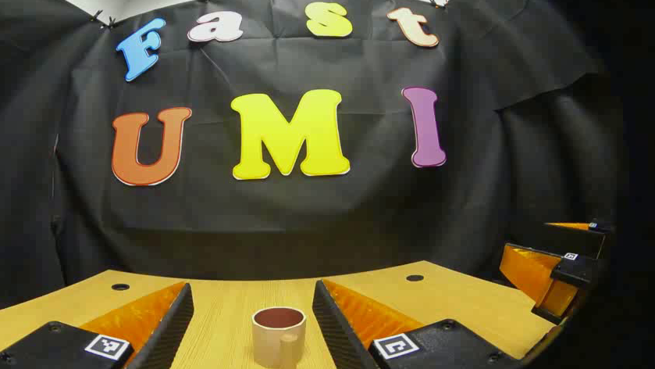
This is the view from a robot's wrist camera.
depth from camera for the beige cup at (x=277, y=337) 25.1 centimeters
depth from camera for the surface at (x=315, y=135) 71.4 centimeters
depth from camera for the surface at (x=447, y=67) 81.7 centimeters
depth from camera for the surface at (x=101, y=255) 50.6 centimeters
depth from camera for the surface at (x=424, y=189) 77.2 centimeters
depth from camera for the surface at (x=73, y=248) 46.3 centimeters
